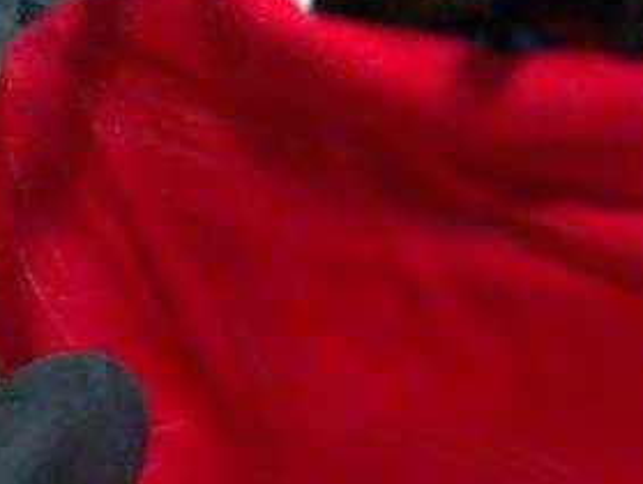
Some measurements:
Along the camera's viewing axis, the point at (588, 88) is 218 mm out.
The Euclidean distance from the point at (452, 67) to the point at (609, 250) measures 62 mm.
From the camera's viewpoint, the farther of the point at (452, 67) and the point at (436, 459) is the point at (436, 459).
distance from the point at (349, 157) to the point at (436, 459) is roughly 113 mm
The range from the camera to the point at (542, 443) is 293 mm.
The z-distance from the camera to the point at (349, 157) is 274 mm.
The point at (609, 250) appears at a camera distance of 243 mm.
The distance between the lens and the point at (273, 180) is 303 mm.
